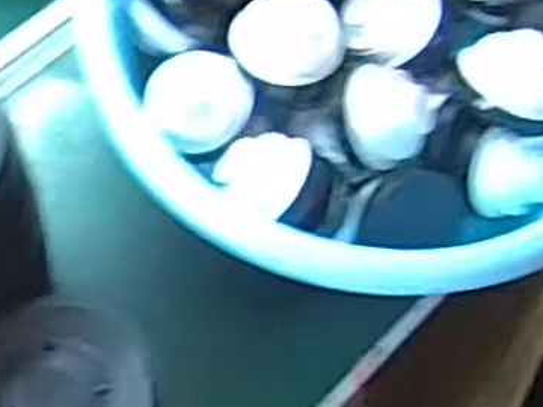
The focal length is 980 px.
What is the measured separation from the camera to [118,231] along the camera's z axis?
731 millimetres

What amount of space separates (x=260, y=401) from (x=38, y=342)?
22.2cm

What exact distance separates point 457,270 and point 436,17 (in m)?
0.194

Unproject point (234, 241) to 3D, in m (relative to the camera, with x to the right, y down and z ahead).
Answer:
(-0.025, 0.024, 0.639)

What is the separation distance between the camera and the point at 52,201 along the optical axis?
0.732 metres

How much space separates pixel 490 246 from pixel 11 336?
0.924ft

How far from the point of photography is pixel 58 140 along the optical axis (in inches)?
28.74

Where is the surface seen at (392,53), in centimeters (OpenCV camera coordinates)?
(8.3, -10.5, 69.3)

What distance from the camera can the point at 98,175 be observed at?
2.401 ft

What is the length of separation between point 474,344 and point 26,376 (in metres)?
0.353

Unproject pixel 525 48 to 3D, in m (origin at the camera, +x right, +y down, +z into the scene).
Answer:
(0.165, -0.103, 0.664)

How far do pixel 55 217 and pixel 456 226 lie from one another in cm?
28.9

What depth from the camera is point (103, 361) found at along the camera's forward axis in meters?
0.572

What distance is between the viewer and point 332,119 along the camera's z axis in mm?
663

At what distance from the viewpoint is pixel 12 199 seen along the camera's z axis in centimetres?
60.7

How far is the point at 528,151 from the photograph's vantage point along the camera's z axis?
0.689 metres

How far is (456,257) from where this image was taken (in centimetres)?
59.9
